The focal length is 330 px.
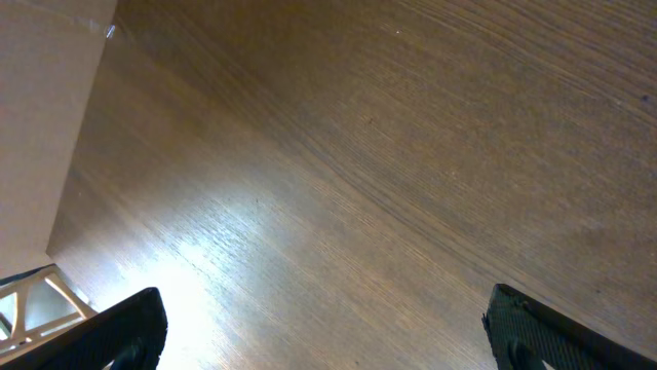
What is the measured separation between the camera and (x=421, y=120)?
0.296 meters

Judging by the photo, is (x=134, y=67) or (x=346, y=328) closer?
(x=346, y=328)

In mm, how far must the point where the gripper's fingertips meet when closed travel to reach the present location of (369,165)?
233

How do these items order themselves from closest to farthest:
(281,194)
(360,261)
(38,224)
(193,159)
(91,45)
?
(360,261), (281,194), (193,159), (91,45), (38,224)

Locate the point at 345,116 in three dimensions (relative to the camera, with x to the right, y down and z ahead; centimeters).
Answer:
(1.5, -6.7, 32.2)

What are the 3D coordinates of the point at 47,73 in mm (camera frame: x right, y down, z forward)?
(-351, -140, 409)

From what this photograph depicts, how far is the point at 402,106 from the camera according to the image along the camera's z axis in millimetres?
300

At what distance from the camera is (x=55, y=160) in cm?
47.7

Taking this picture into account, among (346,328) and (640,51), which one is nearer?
(640,51)

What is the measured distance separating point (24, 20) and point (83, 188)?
226 millimetres

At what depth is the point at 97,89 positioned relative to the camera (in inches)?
17.90

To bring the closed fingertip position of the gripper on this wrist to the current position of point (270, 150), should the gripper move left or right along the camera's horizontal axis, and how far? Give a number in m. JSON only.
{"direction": "left", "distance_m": 0.063}

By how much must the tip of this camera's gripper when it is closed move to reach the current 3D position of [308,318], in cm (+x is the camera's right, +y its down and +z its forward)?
(-2.3, 11.1, 26.9)

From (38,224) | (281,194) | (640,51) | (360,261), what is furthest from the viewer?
(38,224)

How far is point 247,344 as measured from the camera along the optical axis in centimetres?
40.3

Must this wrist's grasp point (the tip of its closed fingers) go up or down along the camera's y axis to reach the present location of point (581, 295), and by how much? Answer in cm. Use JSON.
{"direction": "down", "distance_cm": 5.4}

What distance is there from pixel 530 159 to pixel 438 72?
10.4 cm

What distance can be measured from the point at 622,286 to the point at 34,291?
2.537ft

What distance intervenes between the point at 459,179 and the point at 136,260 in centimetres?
43.5

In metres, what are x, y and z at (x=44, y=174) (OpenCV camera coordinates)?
(-0.413, -0.017, 0.477)

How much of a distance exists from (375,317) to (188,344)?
272mm

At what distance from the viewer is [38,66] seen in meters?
0.399

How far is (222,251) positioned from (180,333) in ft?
0.489

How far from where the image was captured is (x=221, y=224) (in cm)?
39.6

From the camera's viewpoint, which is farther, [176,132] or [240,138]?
[176,132]

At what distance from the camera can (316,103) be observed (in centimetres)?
33.2

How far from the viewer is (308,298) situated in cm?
36.1
